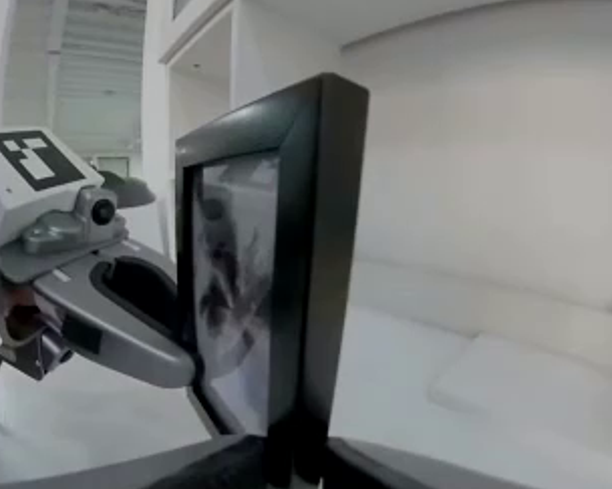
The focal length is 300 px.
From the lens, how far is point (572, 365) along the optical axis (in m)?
0.294

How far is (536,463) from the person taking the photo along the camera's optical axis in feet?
0.566

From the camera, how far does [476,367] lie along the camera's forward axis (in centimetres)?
30.7

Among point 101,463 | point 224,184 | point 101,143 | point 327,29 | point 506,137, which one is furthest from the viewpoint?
point 101,143

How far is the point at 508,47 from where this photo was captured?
0.374m

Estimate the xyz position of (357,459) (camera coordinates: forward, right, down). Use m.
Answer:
(0.077, 0.016, 0.064)

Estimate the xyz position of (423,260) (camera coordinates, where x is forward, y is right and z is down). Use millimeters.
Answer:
(500, 200, 24)

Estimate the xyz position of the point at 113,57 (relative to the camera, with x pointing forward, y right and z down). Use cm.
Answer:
(251.4, -184.9, -190.1)

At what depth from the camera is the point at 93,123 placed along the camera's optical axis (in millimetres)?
3848

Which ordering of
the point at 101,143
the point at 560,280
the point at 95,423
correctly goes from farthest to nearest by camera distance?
the point at 101,143 → the point at 560,280 → the point at 95,423

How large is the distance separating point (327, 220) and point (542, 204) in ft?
1.419

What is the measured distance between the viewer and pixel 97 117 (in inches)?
147.64

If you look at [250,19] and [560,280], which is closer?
[560,280]

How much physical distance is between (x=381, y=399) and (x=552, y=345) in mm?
270

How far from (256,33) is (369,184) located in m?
0.320

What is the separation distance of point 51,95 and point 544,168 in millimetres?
4204

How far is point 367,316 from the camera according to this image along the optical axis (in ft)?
1.667

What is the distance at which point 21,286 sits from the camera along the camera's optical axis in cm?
12.8

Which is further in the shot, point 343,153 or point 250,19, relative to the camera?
point 250,19

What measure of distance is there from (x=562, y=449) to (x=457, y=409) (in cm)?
10.2

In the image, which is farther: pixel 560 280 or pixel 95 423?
pixel 560 280

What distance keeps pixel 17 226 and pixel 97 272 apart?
0.054 meters

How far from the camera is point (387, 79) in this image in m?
0.522
